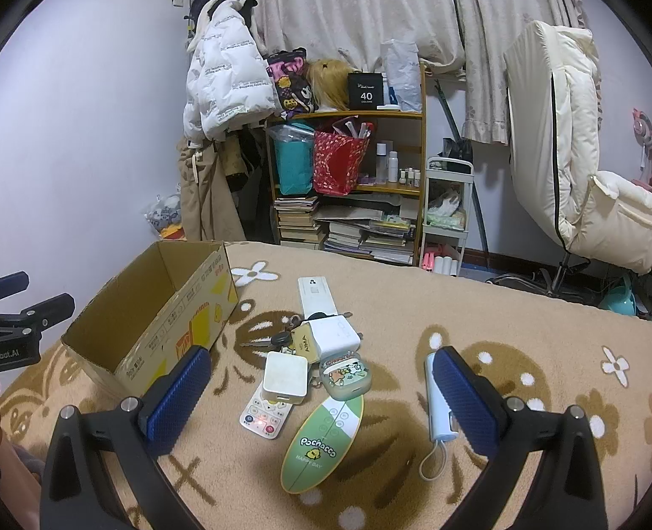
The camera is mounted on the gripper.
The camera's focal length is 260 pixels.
> Which sits further from the lens, the point at (168, 387) or the point at (111, 186)?
point at (111, 186)
> What's the additional depth of the point at (219, 76) compared with the point at (266, 300) in centimetres? Digits only.
27
> Give me the depth of the point at (482, 116). Use centimetres. Digits only.
82
> What's the range from the camera to the point at (263, 281) in centimetres? Digits only.
46
> Compute the depth of the point at (197, 185) in camera coordinates. Use centimetres. Digits only.
106
